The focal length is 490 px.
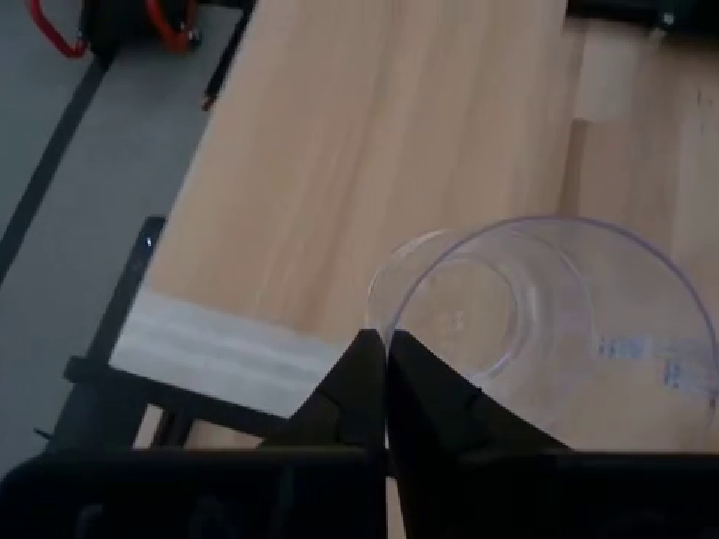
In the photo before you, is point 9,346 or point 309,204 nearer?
point 309,204

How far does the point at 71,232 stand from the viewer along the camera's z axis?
4.523ft

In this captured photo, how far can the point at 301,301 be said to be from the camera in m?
0.257

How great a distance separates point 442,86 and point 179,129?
137.7 centimetres

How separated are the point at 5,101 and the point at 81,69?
27.0 cm

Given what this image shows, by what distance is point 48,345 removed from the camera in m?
1.258

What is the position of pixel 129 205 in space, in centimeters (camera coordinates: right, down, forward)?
(-67.3, -18.6, 139.8)

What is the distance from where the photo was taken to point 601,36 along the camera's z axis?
47.1 cm

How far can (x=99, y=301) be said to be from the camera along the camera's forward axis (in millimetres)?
1293

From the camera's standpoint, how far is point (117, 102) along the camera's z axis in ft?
5.042

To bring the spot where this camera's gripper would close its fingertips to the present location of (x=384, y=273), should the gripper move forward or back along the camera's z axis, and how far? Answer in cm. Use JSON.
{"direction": "forward", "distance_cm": 14.7}

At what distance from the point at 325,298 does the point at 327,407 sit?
7.35 inches

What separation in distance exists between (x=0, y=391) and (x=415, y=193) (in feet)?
4.599

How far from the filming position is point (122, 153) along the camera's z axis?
146.6 centimetres

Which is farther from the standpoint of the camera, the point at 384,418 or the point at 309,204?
the point at 309,204

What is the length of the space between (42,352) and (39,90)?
902mm

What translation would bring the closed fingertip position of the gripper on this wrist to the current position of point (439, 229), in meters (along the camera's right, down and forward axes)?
(0.036, -0.041, 0.153)

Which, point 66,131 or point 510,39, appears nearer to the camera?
point 510,39

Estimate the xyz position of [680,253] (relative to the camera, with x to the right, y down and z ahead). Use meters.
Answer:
(0.260, -0.013, 0.397)

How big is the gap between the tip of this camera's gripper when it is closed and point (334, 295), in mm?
147

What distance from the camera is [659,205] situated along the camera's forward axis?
411 mm

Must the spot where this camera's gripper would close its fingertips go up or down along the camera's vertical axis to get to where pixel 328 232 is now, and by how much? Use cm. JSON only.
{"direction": "up", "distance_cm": 4.0}

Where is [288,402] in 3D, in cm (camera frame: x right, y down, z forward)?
(-3.5, 6.6, 23.9)

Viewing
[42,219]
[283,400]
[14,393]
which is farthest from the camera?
[42,219]

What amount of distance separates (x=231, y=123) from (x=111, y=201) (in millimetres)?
1294

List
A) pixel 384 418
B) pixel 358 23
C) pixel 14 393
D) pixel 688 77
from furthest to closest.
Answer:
pixel 14 393 > pixel 688 77 > pixel 358 23 > pixel 384 418

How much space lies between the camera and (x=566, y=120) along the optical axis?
1.460 ft
